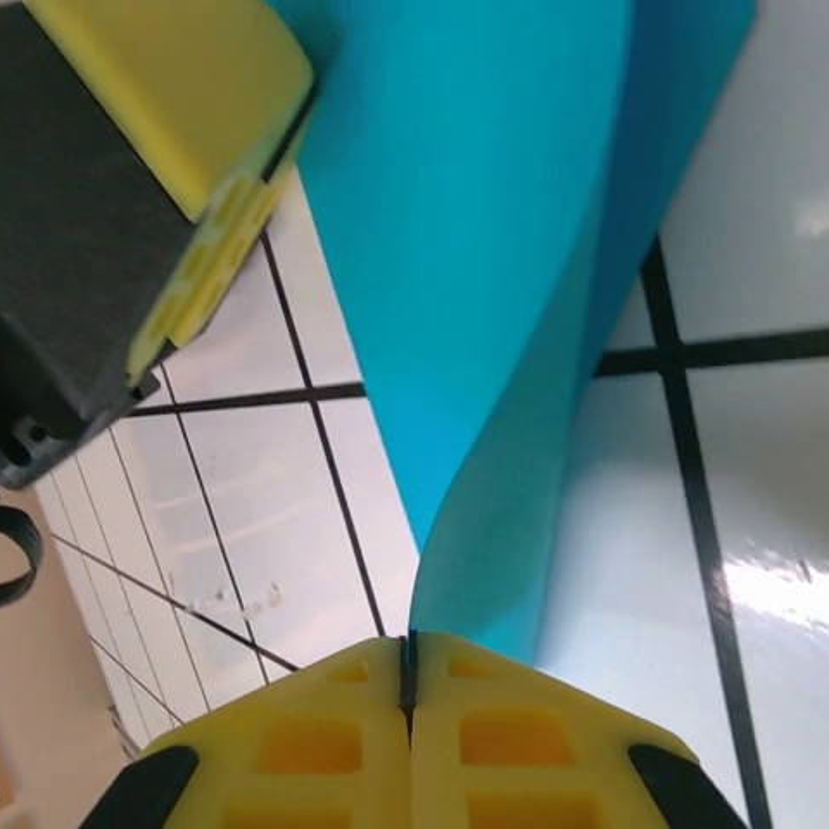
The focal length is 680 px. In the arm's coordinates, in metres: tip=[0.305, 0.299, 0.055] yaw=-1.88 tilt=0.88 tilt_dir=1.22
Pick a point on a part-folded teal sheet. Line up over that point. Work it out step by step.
Part-folded teal sheet: at (496, 151)
Where the gripper would land: (600, 552)
Gap right in the picture ≈ -0.025 m
Gap up in the picture ≈ 0.064 m
Picture right, in the arm's axes = (cos(yaw), sin(yaw)) = (cos(-1.88), sin(-1.88)) = (-0.304, -0.953)
Picture up, in the arm's axes = (-sin(yaw), cos(yaw)) = (0.953, -0.304)
Move = gap right * picture right + gap up * picture up = -0.025 * (-0.304, -0.953) + 0.064 * (0.953, -0.304) = (0.069, 0.004) m
Goal = tip + move = (0.305, 0.299) + (0.069, 0.004) = (0.374, 0.303) m
Length of the move = sqrt(0.069^2 + 0.004^2) = 0.069 m
Lined up before the move (within 0.02 m)? 0.069 >= 0.02, so no
